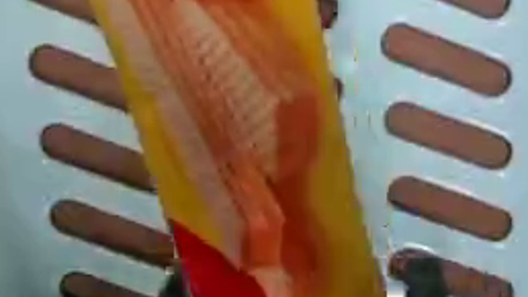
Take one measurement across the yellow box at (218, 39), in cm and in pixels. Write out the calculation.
True span: about 2.8 cm
Edges: (117, 71), (318, 8)
Apparent span = sqrt((318 - 117)^2 + (71 - 8)^2) = 211 px
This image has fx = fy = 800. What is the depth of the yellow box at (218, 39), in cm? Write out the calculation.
Depth = focal length * true span / apparent span = 800 * 2.8 / 211 = 10.6 cm
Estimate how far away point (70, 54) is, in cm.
20.9
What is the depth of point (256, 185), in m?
0.108
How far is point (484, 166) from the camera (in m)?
0.225
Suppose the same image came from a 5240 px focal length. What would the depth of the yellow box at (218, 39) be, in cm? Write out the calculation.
Depth = focal length * true span / apparent span = 5240 * 2.8 / 211 = 69.5 cm
